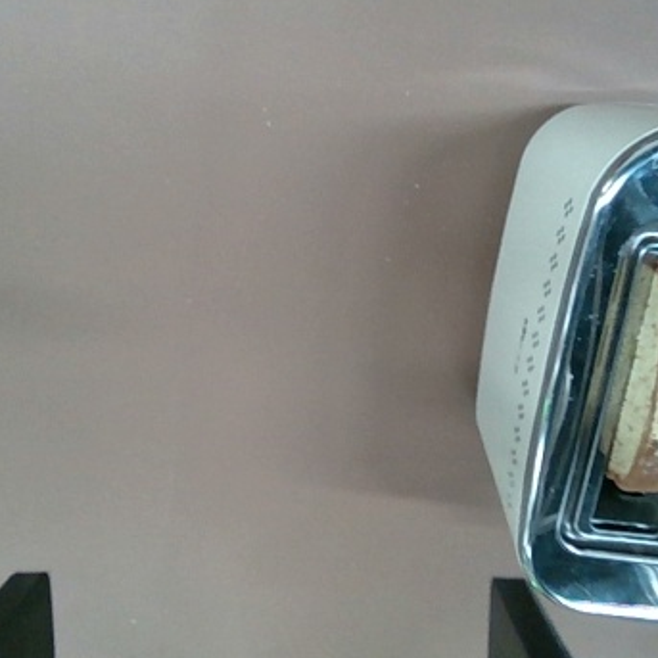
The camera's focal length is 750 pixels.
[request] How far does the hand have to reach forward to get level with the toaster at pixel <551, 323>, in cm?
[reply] Roughly 18.5 cm ahead of the tips.
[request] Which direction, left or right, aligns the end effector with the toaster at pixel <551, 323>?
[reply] right
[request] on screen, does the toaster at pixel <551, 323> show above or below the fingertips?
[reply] The toaster at pixel <551, 323> appears above the fingertips in the picture.
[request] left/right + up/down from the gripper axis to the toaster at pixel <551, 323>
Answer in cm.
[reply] Move the gripper 11.6 cm right and 3.9 cm up.
